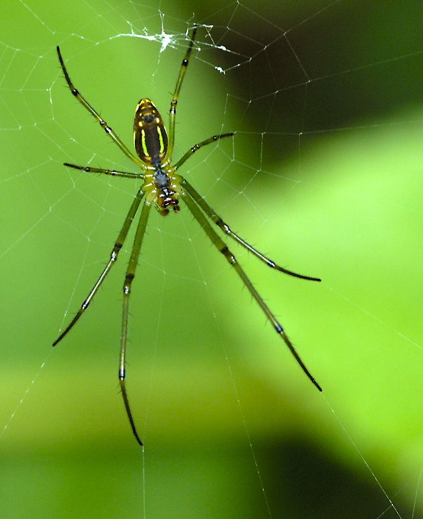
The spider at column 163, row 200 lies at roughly 7.4 cm from the camera.
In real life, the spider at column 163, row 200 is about 4.1 cm long.
